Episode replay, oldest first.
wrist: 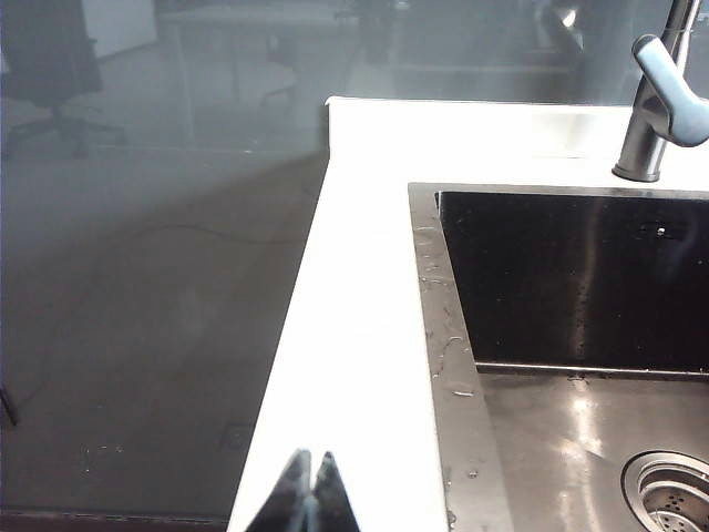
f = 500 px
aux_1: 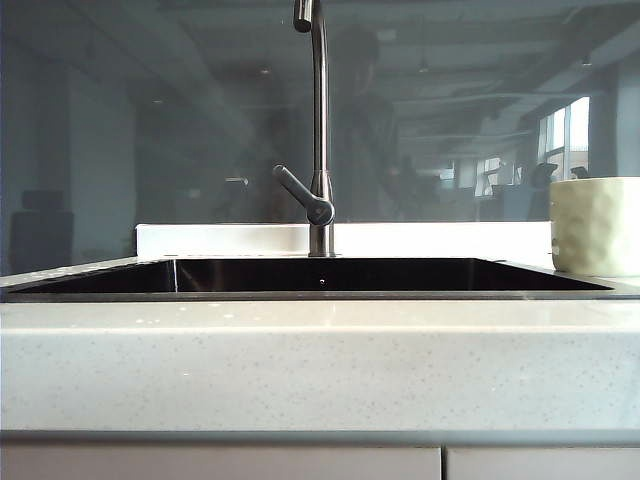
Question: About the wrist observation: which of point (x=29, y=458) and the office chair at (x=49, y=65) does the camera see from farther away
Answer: Point (x=29, y=458).

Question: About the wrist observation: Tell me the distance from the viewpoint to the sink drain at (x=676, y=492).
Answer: 17.8 in.

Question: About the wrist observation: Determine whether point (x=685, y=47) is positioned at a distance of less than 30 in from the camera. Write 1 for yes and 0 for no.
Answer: 1

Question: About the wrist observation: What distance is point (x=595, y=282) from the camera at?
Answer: 20.4 in.

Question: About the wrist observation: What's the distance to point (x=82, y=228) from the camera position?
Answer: 26.0 in.

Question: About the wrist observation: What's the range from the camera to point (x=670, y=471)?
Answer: 18.2 in.

